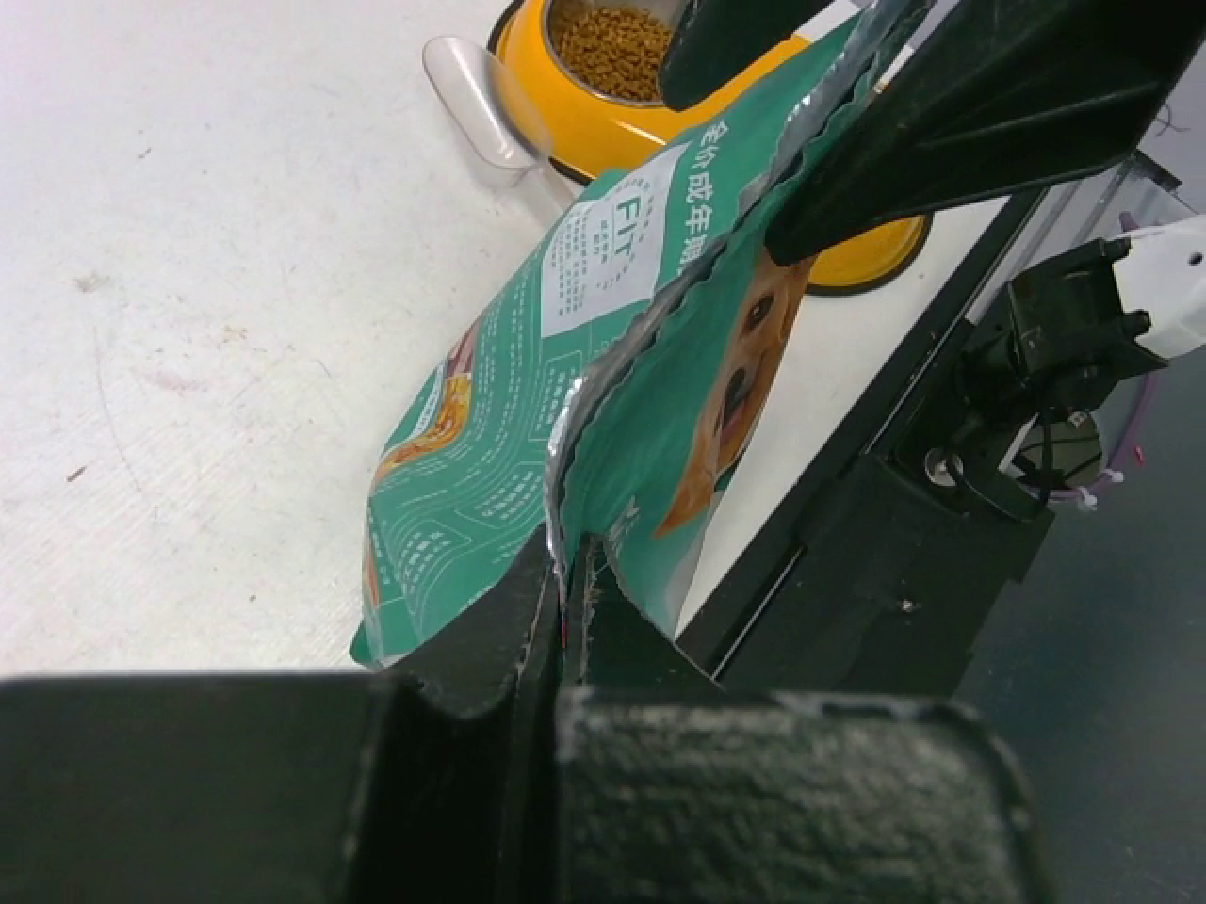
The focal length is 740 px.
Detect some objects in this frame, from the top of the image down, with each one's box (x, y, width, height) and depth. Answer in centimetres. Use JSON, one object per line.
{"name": "yellow pet bowl", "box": [488, 0, 441, 294], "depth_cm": 53.4}
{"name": "brown kibble", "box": [554, 8, 117, 94], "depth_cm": 57.7}
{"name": "clear plastic scoop", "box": [422, 36, 153, 186], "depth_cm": 55.8}

